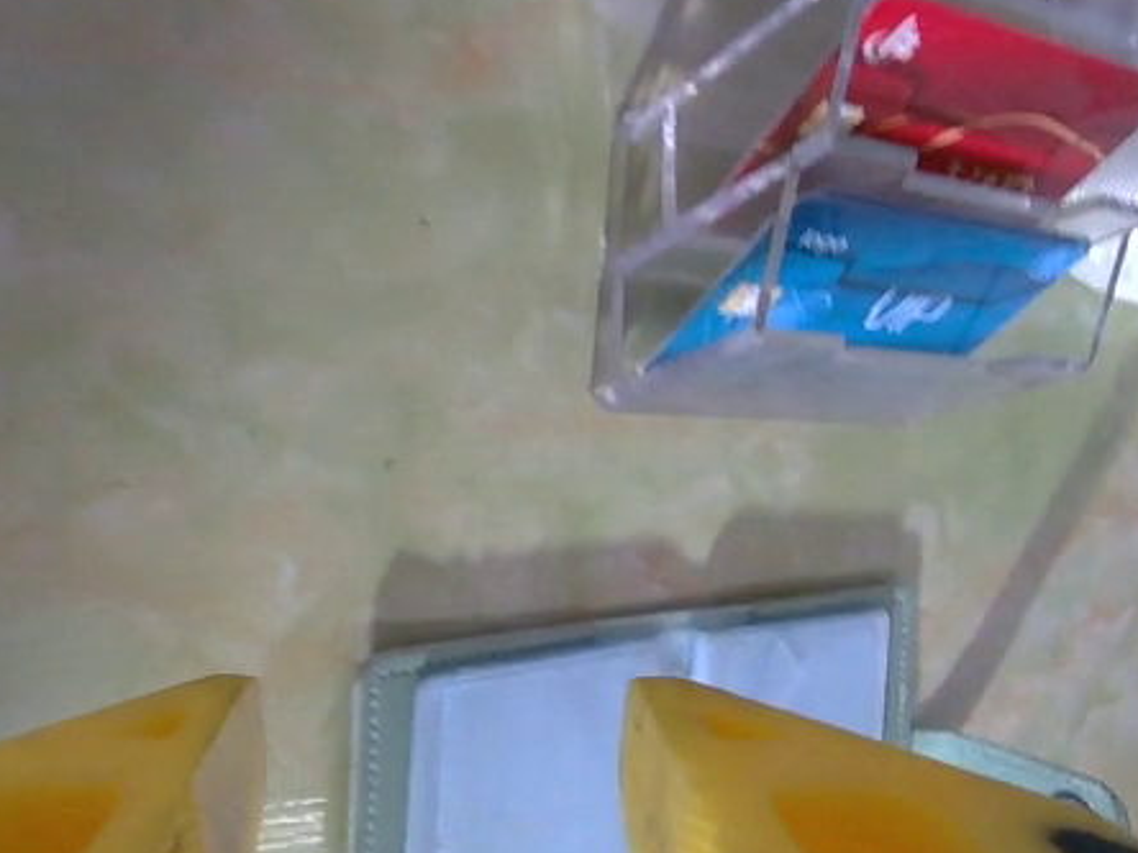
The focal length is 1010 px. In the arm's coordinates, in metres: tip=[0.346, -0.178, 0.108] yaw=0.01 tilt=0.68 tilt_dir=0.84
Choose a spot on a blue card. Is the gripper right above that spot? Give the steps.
Blue card: pixel (877, 275)
Spot straight below the gripper: (191, 502)
Error right in the picture ≈ 0.128 m
Error up in the picture ≈ 0.043 m
Picture right, in the arm's axes = (cos(yaw), sin(yaw)) = (cos(0.01), sin(0.01)) = (1.000, 0.010)
Picture up, in the arm's axes = (-sin(yaw), cos(yaw)) = (-0.010, 1.000)
Move = error right × picture right + error up × picture up = 0.128 × (1.000, 0.010) + 0.043 × (-0.010, 1.000) = (0.128, 0.044) m
Target = tip + move = (0.346, -0.178) + (0.128, 0.044) = (0.474, -0.134) m
Distance to move = √(0.128² + 0.044²) = 0.135 m
Lined up (within 0.02 m)? 0.135 ≥ 0.02, so no
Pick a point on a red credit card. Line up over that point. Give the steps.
Red credit card: pixel (1003, 106)
Spot straight below the gripper: (191, 502)
Error right in the picture ≈ 0.146 m
Error up in the picture ≈ 0.076 m
Picture right, in the arm's axes = (cos(yaw), sin(yaw)) = (cos(0.01), sin(0.01)) = (1.000, 0.010)
Picture up, in the arm's axes = (-sin(yaw), cos(yaw)) = (-0.010, 1.000)
Move = error right × picture right + error up × picture up = 0.146 × (1.000, 0.010) + 0.076 × (-0.010, 1.000) = (0.145, 0.077) m
Target = tip + move = (0.346, -0.178) + (0.145, 0.077) = (0.491, -0.101) m
Distance to move = √(0.145² + 0.077²) = 0.164 m
Lined up before the move (within 0.02 m)? 0.164 ≥ 0.02, so no
